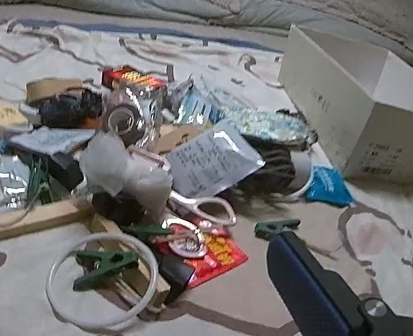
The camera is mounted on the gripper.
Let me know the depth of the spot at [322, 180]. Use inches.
roughly 15.4 inches
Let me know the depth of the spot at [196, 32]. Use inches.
roughly 33.7 inches
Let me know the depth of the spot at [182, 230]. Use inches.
roughly 11.6 inches
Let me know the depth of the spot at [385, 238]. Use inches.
roughly 14.0 inches
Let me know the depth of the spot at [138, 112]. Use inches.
roughly 14.2 inches
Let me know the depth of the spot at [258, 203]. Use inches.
roughly 14.2 inches
